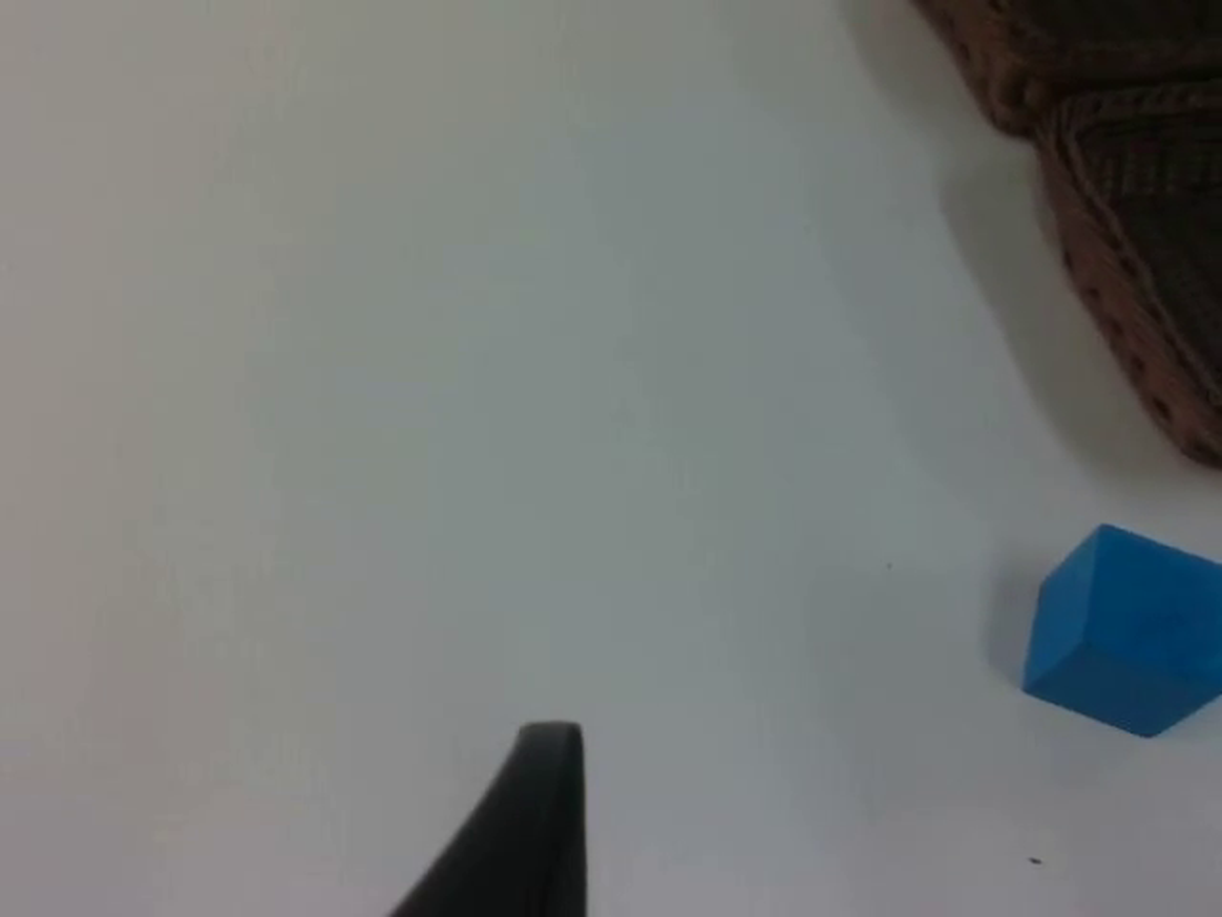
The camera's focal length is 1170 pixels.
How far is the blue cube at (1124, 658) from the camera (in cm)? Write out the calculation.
Actual size ~ 6.8 cm
Endpoints: (1103, 723), (1163, 544)
Size in pixels = sqrt((1163 - 1103)**2 + (723 - 544)**2) = 189 px
Depth = focal length * actual size / size in pixels = 1170 * 6.8 / 189 = 42.1 cm
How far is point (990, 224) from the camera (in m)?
0.548
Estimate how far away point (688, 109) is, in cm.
56.4
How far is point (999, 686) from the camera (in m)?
0.429
